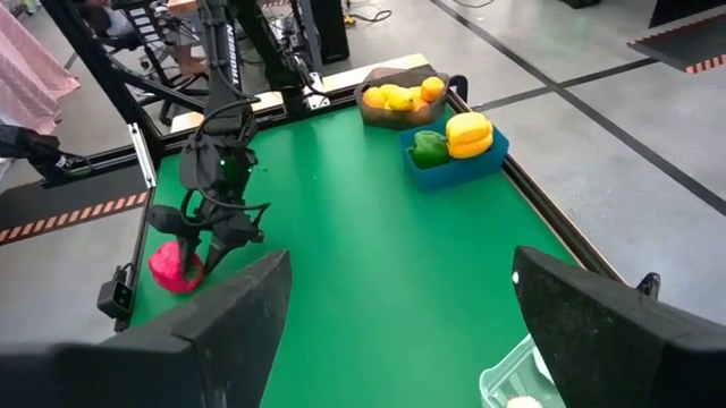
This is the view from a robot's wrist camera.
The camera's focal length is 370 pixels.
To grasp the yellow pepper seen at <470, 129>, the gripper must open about 3.4 in.
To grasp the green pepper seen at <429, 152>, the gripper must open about 2.7 in.
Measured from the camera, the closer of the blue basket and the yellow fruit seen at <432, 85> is the blue basket.
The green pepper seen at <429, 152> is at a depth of 25.6 in.
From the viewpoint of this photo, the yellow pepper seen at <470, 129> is 25.1 in away.
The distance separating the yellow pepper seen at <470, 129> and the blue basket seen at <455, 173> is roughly 3.5 in.
